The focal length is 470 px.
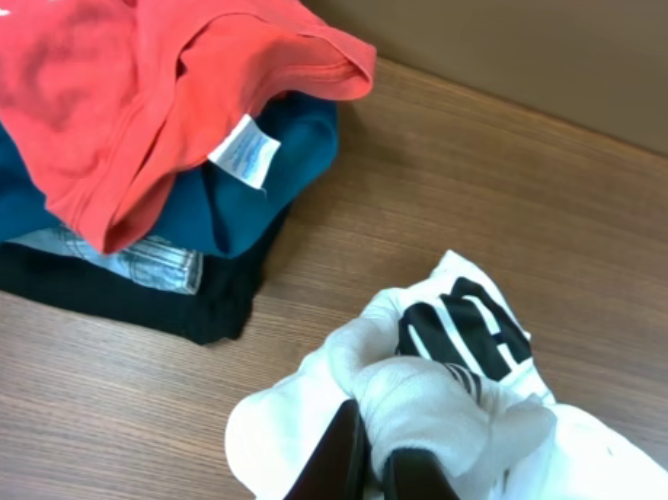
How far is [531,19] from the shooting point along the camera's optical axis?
35.8 centimetres

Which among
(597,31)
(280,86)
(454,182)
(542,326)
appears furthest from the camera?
(454,182)

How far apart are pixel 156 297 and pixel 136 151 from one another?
0.11 metres

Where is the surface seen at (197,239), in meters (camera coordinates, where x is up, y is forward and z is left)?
(0.007, 0.306, 0.085)

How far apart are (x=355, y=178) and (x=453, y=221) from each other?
3.76 inches

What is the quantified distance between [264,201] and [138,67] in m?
0.11

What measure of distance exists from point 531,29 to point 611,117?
135 millimetres

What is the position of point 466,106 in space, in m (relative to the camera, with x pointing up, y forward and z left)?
(0.139, 0.450, -0.129)

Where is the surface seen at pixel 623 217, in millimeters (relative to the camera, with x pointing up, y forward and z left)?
(32, 435, -282)

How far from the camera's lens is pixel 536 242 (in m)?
0.42

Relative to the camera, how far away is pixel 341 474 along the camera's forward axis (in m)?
0.06

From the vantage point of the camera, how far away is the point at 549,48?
1.248 ft

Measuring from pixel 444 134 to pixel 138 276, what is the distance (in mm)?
289

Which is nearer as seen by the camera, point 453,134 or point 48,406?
point 48,406

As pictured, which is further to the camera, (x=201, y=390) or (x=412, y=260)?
(x=412, y=260)

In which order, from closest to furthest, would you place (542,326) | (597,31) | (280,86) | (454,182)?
(280,86) < (597,31) < (542,326) < (454,182)

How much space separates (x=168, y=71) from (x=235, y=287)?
155mm

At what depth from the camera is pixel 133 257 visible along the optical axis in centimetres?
32.6

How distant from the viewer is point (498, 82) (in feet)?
1.44

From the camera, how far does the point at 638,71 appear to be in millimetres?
371

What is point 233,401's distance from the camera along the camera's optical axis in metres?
0.36

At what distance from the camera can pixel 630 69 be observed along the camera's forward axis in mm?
372

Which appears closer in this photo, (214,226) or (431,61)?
(214,226)
